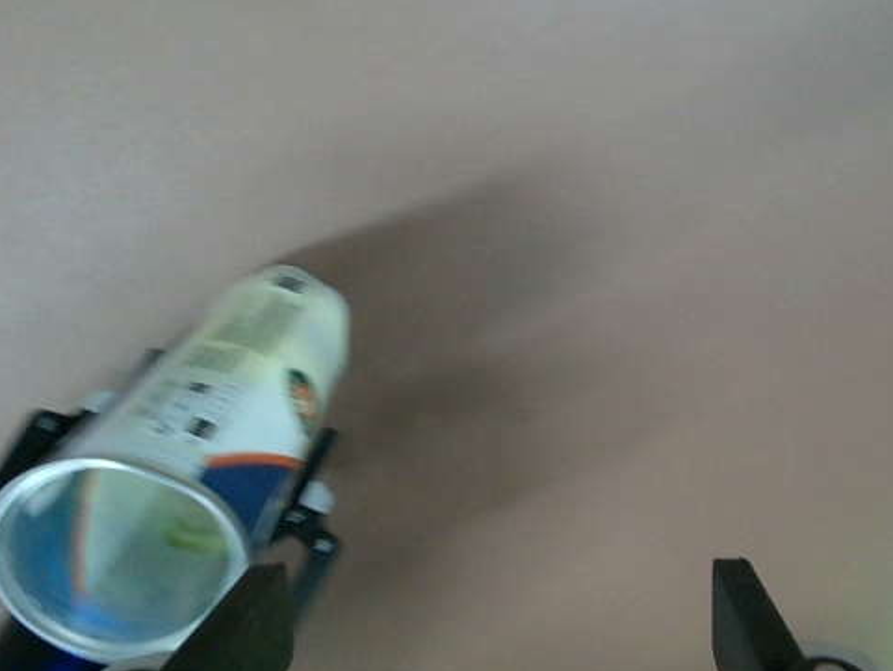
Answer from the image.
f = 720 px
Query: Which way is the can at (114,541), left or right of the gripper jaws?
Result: Left.
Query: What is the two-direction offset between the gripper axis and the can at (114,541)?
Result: 14.3 cm to the left; 3.2 cm down.
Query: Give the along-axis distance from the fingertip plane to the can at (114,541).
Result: 8.7 cm.
